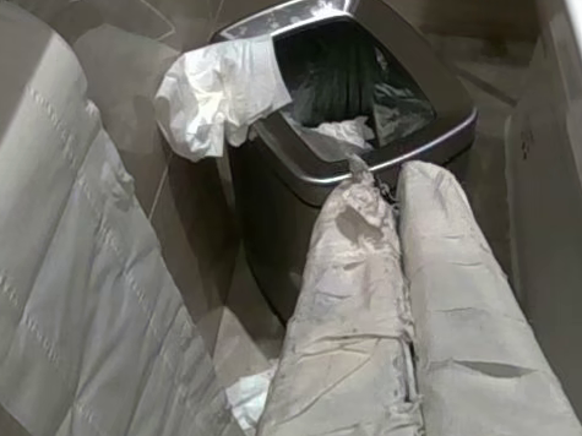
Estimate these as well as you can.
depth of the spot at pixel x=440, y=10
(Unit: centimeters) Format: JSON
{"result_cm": 115.1}
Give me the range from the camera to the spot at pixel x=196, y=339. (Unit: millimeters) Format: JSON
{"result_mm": 394}
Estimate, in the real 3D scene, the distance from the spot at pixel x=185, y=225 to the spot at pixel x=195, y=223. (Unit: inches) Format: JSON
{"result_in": 1.5}
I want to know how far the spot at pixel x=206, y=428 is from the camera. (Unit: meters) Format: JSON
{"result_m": 0.435}
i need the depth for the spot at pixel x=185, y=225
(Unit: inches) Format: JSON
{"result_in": 29.4}
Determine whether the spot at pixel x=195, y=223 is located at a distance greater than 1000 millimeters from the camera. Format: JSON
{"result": false}
